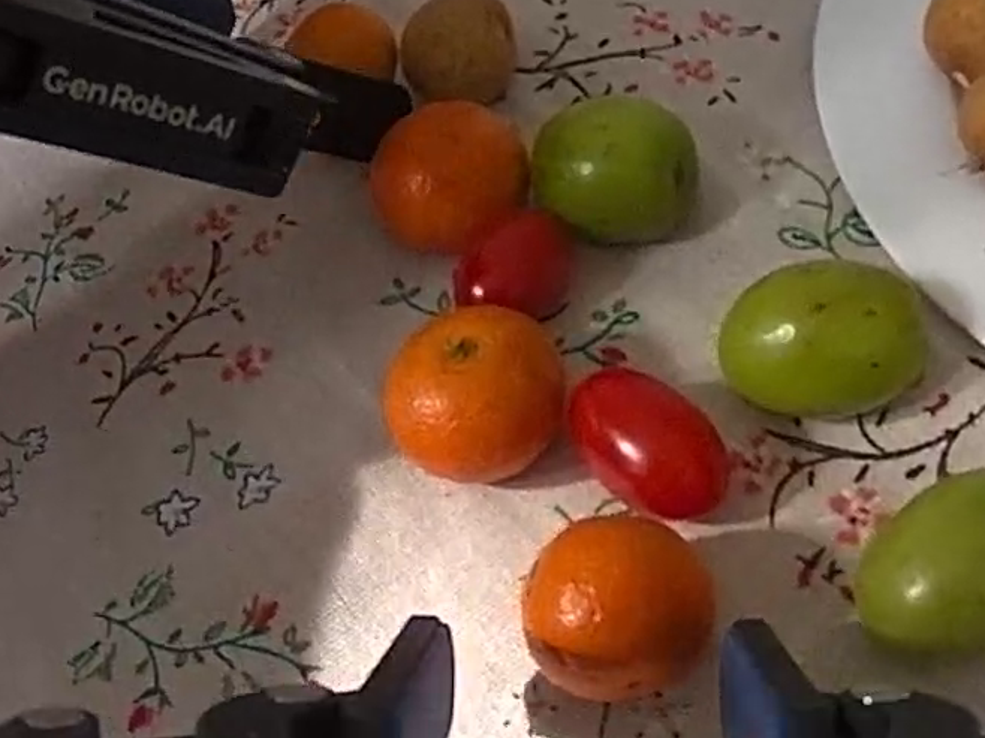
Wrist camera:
Q1. Toward the orange near (615, 595): must the green fruit near (957, 575) shift left or right in the frame?
A1. Left.

Q2. Would the orange near (615, 595) be narrow enough for fingers opened to 1 centimetre? Return a boolean.
A2. False

